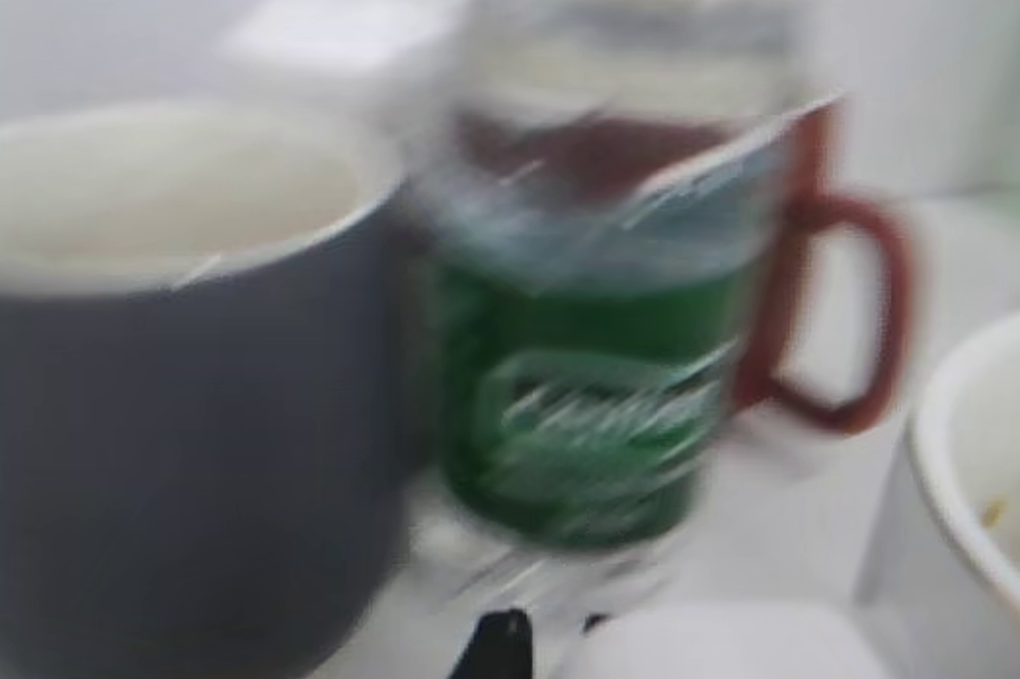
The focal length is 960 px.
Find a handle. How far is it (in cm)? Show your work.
Location: (820, 213)
Endpoints: (807, 420), (868, 204)
Apparent span = √((868 − 807)² + (420 − 204)²) = 224 px
Real span ≈ 5.0 cm
Depth = focal length × real span ÷ apparent span = 960 × 5.0 ÷ 224 = 21.4 cm
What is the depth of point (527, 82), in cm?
14.5
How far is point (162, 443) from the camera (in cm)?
13.6
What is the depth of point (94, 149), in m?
0.185
